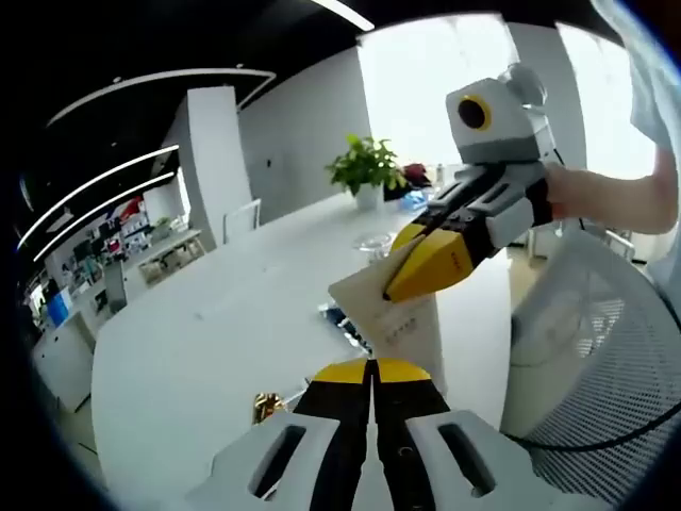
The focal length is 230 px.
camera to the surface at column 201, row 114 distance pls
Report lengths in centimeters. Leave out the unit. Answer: 163.9
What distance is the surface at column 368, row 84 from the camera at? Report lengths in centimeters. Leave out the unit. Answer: 187.5
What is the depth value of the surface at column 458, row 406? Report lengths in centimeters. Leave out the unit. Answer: 19.1
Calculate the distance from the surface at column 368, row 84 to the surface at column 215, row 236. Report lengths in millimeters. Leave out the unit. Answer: 2425
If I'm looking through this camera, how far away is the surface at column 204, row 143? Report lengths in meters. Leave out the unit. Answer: 1.810
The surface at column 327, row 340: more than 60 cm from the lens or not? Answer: no
